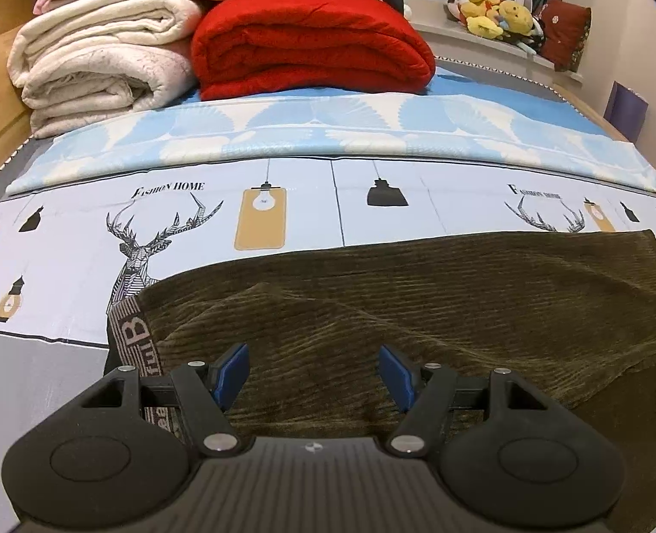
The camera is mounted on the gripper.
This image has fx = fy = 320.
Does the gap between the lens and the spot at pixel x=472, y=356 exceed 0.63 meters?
No
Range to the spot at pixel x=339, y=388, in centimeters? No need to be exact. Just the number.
24
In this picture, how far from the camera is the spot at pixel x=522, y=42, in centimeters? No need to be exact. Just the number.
99
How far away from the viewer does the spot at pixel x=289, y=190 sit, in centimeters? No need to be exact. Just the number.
44
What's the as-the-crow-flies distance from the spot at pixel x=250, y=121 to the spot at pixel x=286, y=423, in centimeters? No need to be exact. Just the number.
56
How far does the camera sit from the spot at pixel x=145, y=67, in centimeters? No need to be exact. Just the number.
51
